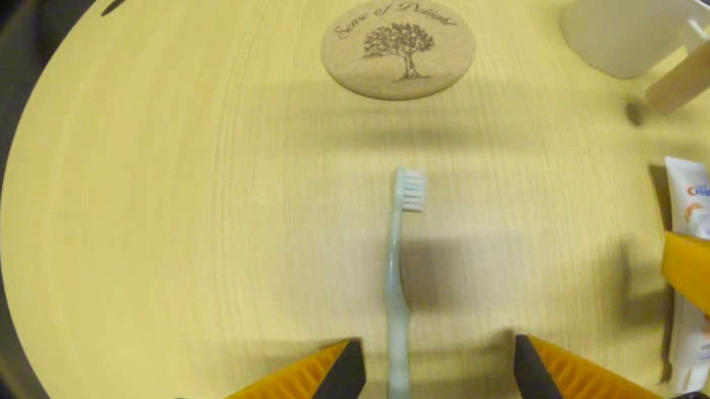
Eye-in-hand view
Tell me: the round cork coaster near [397, 46] or the pale green toothbrush near [397, 316], which is nearer the camera? Pretty sure it's the pale green toothbrush.
Depth of the wooden desktop near [194, 194] from the viewer? Roughly is fine. I'd say 173 millimetres.
What depth would a depth sensor at the camera report for the spot at pixel [386, 397]? Roughly is fine. Looks like 138 millimetres.
